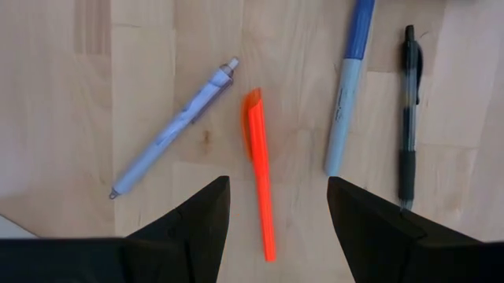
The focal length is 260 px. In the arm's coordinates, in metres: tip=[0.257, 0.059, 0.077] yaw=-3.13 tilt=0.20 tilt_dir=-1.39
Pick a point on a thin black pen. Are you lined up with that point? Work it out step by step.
Thin black pen: pixel (407, 111)
Where the gripper would land: (270, 148)
Gap right in the image ≈ 0.102 m
Gap up in the image ≈ 0.030 m
Image right, in the arm's axes = (cos(yaw), sin(yaw)) = (cos(-3.13), sin(-3.13)) = (-1.000, -0.012)
Image up, in the arm's axes = (-sin(yaw), cos(yaw)) = (0.012, -1.000)
Move = gap right × image right + gap up × image up = 0.102 × (-1.000, -0.012) + 0.030 × (0.012, -1.000) = (-0.102, -0.031) m
Goal = tip + move = (0.257, 0.059) + (-0.102, -0.031) = (0.155, 0.028) m
Distance to move = √((-0.102)² + (-0.031)²) = 0.107 m
Lined up (within 0.02 m)? 0.107 ≥ 0.02, so no
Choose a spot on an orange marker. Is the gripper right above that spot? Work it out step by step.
Orange marker: pixel (259, 181)
Where the gripper would land: (270, 148)
Gap right in the image ≈ -0.008 m
Gap up in the image ≈ -0.025 m
Image right, in the arm's axes = (cos(yaw), sin(yaw)) = (cos(-3.13), sin(-3.13)) = (-1.000, -0.012)
Image up, in the arm's axes = (-sin(yaw), cos(yaw)) = (0.012, -1.000)
Move = gap right × image right + gap up × image up = -0.008 × (-1.000, -0.012) + (-0.025) × (0.012, -1.000) = (0.008, 0.025) m
Goal = tip + move = (0.257, 0.059) + (0.008, 0.025) = (0.265, 0.084) m
Distance to move = √(0.008² + 0.025²) = 0.026 m
Lined up (within 0.02 m)? 0.026 ≥ 0.02, so no
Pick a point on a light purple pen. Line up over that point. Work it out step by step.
Light purple pen: pixel (174, 130)
Where the gripper would land: (270, 148)
Gap right in the image ≈ -0.071 m
Gap up in the image ≈ 0.016 m
Image right, in the arm's axes = (cos(yaw), sin(yaw)) = (cos(-3.13), sin(-3.13)) = (-1.000, -0.012)
Image up, in the arm's axes = (-sin(yaw), cos(yaw)) = (0.012, -1.000)
Move = gap right × image right + gap up × image up = -0.071 × (-1.000, -0.012) + 0.016 × (0.012, -1.000) = (0.071, -0.015) m
Goal = tip + move = (0.257, 0.059) + (0.071, -0.015) = (0.328, 0.044) m
Distance to move = √(0.071² + (-0.015)²) = 0.073 m
Lined up before the move (within 0.02 m)? 0.073 ≥ 0.02, so no
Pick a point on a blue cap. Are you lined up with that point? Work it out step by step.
Blue cap: pixel (360, 31)
Where the gripper would land: (270, 148)
Gap right in the image ≈ 0.061 m
Gap up in the image ≈ 0.085 m
Image right, in the arm's axes = (cos(yaw), sin(yaw)) = (cos(-3.13), sin(-3.13)) = (-1.000, -0.012)
Image up, in the arm's axes = (-sin(yaw), cos(yaw)) = (0.012, -1.000)
Move = gap right × image right + gap up × image up = 0.061 × (-1.000, -0.012) + 0.085 × (0.012, -1.000) = (-0.060, -0.086) m
Goal = tip + move = (0.257, 0.059) + (-0.060, -0.086) = (0.197, -0.027) m
Distance to move = √((-0.060)² + (-0.086)²) = 0.105 m
Lined up (within 0.02 m)? 0.105 ≥ 0.02, so no
